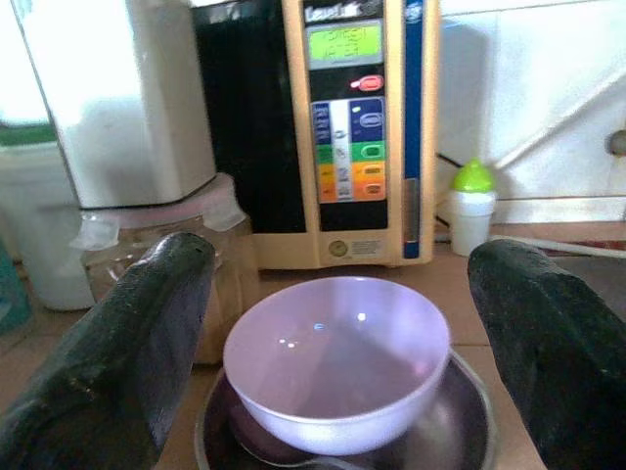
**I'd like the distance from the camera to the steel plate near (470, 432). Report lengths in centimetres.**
Approximately 23.3 centimetres.

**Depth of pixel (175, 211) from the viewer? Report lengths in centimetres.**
Looks like 28.8 centimetres.

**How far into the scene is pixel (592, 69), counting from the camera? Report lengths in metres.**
The depth is 0.490 metres.

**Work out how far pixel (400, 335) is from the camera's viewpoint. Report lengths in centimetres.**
I'd say 29.6 centimetres.

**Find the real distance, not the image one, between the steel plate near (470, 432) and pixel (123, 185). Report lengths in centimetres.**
It's about 27.7 centimetres.

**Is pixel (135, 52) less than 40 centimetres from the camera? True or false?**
True

